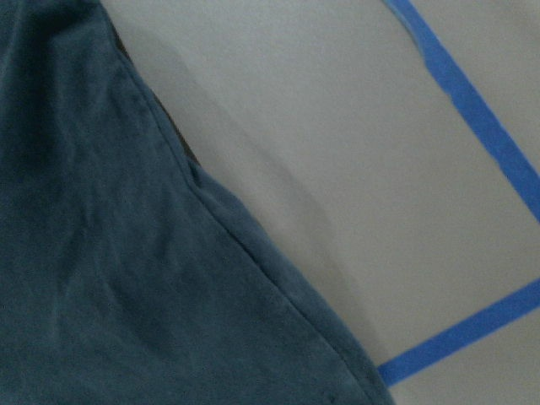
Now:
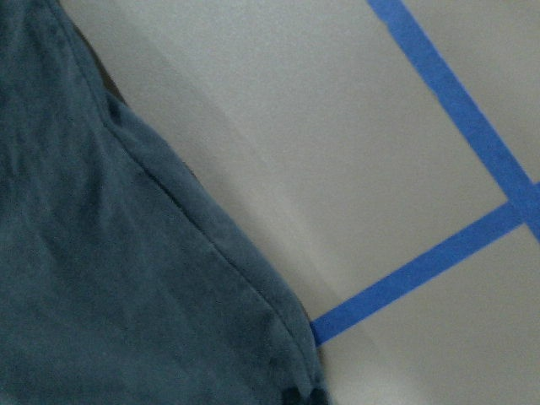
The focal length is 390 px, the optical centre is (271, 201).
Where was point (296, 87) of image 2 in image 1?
[361, 150]
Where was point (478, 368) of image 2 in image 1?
out of view
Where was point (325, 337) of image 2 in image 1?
[385, 382]
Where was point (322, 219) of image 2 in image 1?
[385, 273]
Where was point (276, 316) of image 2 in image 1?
[341, 361]
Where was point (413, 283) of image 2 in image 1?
[471, 337]
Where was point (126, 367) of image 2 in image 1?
out of view
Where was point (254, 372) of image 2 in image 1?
out of view
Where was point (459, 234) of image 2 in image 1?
[517, 293]
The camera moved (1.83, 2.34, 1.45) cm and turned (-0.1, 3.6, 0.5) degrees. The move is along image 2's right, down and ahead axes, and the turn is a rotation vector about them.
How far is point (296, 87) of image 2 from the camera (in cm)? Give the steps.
In image 1: (361, 150)
Lens distortion: small
Without the rotation = (361, 150) rotated by (0.1, -3.6, -0.5) degrees = (335, 149)
Parallax in y = 149 − 87 = 62 px
Pixels from centre = 149 − 201 = -52 px
Depth = (focal length × move down − pixels from centre × move ahead) / parallax = (390 × 2.34 − (-52) × 1.45) / 62 = (912.6 − (-75.4)) / 62 = 988 / 62 = 15.9 cm
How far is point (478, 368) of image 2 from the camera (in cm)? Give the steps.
In image 1: out of view, so can't triangulate
Depth ≈ 15.0 cm
